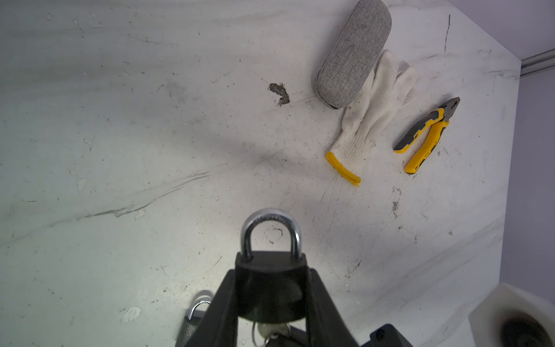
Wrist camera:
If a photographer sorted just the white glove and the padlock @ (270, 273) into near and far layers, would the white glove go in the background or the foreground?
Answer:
The background
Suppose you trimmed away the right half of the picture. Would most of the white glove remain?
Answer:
No
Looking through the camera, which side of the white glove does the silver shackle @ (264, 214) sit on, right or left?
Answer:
Left
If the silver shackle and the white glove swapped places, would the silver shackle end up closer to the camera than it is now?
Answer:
No
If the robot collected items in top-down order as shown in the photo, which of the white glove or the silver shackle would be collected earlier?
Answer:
The white glove
